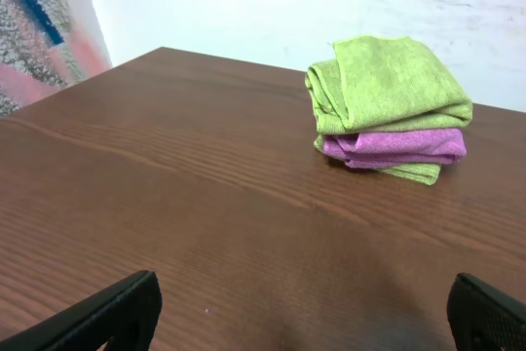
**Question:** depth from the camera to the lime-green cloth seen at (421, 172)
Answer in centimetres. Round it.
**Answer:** 36 centimetres

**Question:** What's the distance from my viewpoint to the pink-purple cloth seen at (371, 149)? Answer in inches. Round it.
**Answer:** 13 inches

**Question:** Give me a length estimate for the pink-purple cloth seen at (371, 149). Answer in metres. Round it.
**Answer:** 0.15 metres

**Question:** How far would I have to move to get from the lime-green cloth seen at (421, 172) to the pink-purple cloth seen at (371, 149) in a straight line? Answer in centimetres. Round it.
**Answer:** 8 centimetres

